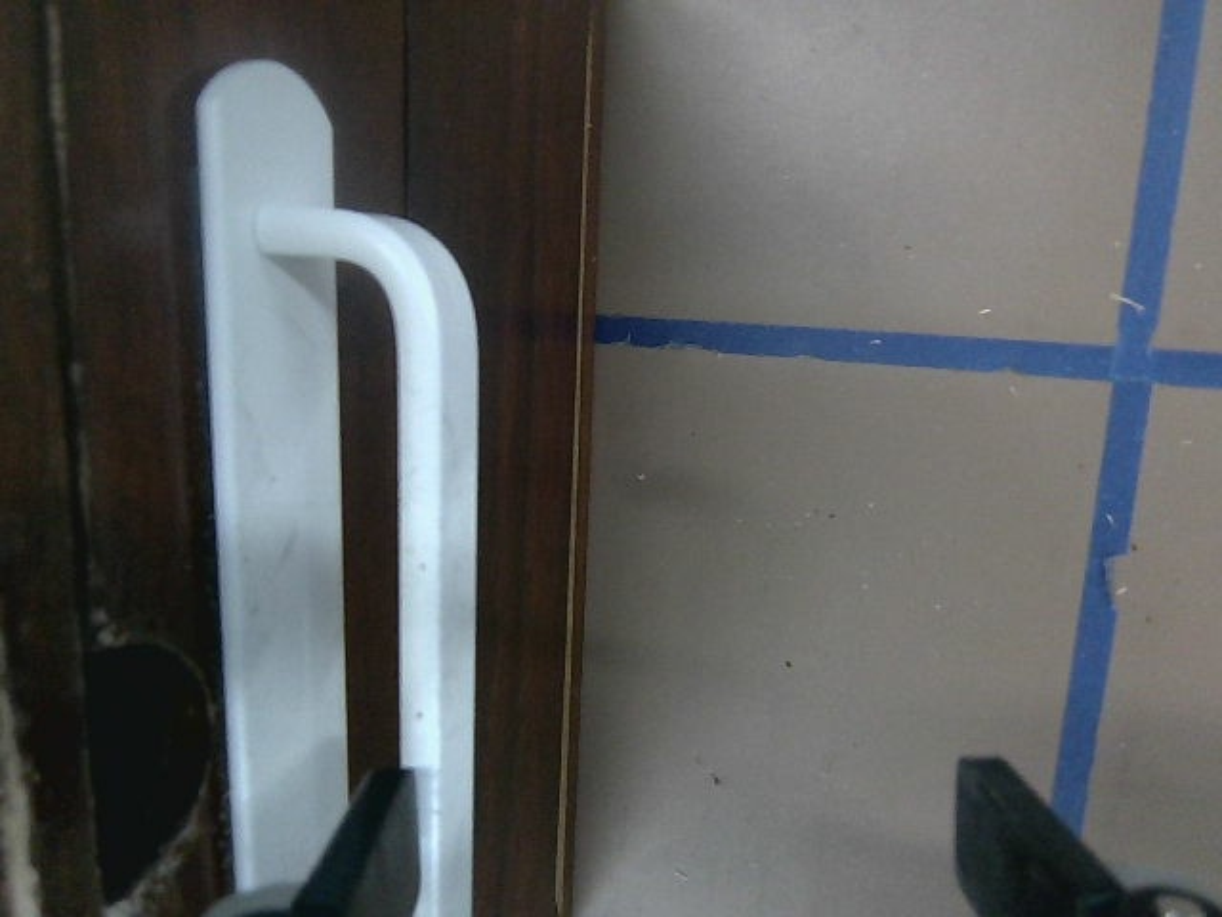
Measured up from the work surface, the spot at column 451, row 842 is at 15.9 cm.
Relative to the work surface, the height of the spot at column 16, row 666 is 20.4 cm.
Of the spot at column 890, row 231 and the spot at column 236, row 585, the spot at column 236, row 585 is higher.
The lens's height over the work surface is 27.6 cm.
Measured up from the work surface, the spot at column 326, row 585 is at 15.0 cm.
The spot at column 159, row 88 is 17.7 cm above the work surface.
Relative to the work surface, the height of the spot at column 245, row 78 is 16.5 cm.
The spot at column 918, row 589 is 0.0 cm above the work surface.
